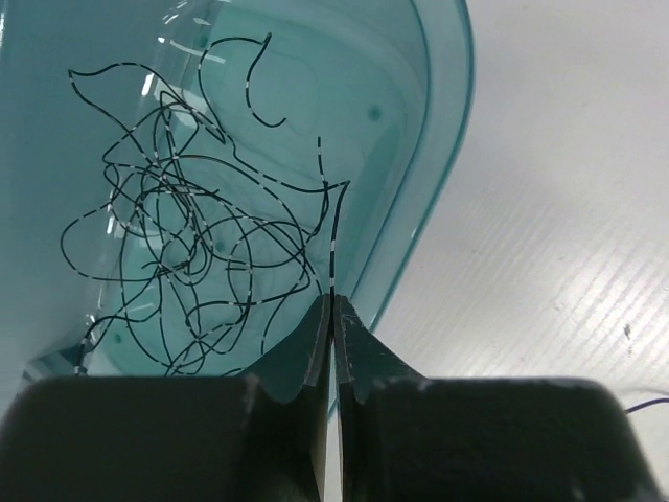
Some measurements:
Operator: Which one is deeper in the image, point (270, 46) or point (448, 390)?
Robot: point (270, 46)
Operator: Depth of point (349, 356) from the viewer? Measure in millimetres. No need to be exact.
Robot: 90
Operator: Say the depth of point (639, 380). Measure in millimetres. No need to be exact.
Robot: 203
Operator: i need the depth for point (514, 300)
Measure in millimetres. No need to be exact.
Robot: 219
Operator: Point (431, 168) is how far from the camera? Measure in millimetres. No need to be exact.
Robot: 223
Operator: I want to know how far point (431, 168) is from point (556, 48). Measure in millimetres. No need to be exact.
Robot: 81
